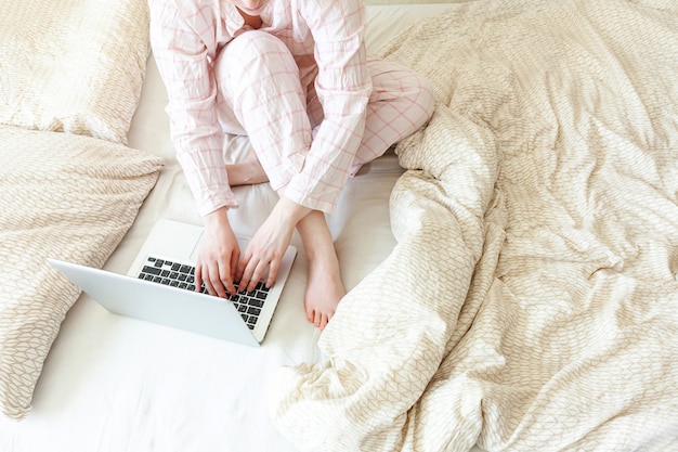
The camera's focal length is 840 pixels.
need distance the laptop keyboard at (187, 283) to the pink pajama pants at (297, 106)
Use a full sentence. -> Measured in 3D, the distance from the laptop keyboard at (187, 283) to the pink pajama pants at (297, 106) is 1.1 feet.
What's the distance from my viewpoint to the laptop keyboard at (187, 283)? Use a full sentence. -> In camera coordinates, the laptop keyboard at (187, 283) has a depth of 4.4 feet.
